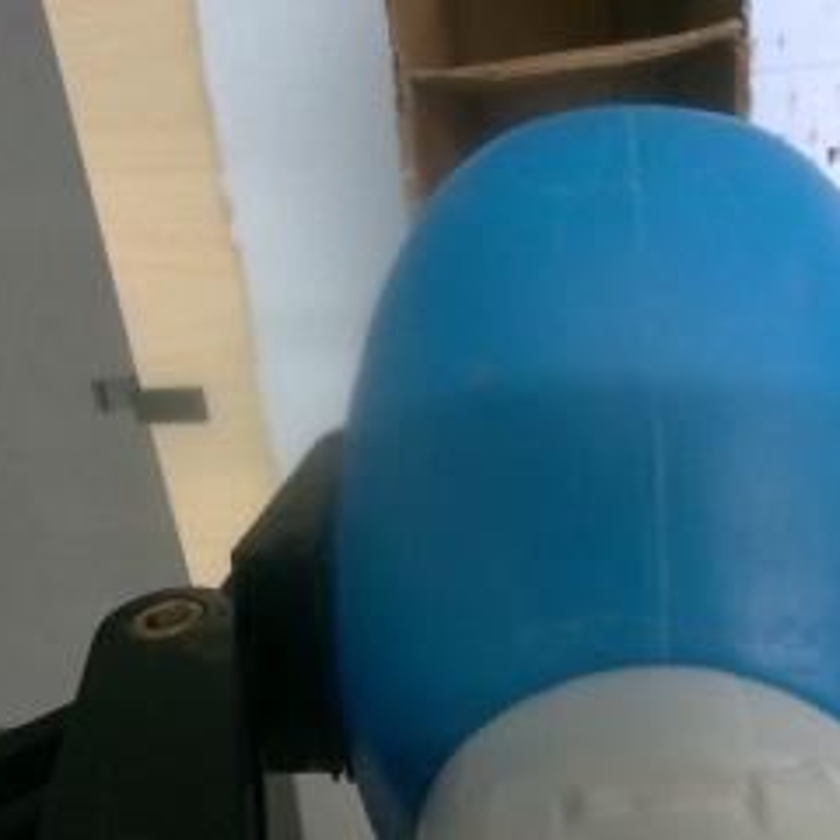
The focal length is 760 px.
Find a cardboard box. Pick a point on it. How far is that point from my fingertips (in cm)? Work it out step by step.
Where the fingertips would meet: pixel (590, 471), depth ≈ 11.4 cm
Cardboard box: pixel (558, 68), depth ≈ 21.3 cm
Forward = object depth - fingertip depth = 21.3 - 11.4 = 9.9 cm
Right of the fingertips ≈ 0.0 cm
Down from the fingertips ≈ -10.7 cm
Straight-line distance = √(forward² + right² + down²) = √(9.9² + 0.0² + (-10.7)²) = 14.6 cm
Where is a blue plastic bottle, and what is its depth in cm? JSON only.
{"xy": [645, 491], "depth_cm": 6.4}
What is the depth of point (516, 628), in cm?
6.3
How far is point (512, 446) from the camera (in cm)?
6.7
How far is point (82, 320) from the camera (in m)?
1.114
